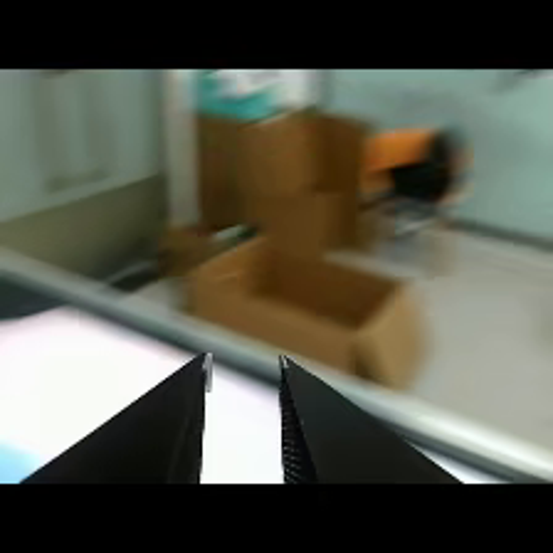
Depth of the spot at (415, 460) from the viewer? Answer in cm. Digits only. 15.1
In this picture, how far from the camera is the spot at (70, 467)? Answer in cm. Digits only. 14.4
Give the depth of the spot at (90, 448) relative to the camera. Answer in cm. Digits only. 15.5
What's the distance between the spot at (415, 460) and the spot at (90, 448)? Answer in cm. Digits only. 8.8
